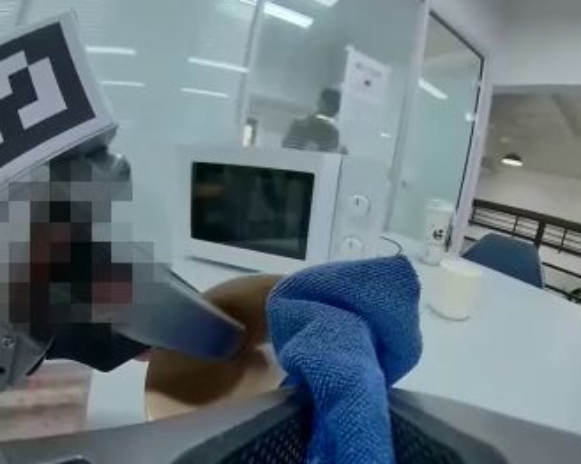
Between point x=244, y=53 and point x=392, y=240, the one that comes first in depth is point x=392, y=240.
Between the blue cloth near x=348, y=380 and point x=458, y=300, the one that comes first in depth is the blue cloth near x=348, y=380.
Between point x=253, y=420 and point x=392, y=97, the one that comes first in depth is point x=253, y=420.
Between point x=159, y=134 and point x=491, y=172, the one that comes first in depth is point x=159, y=134.
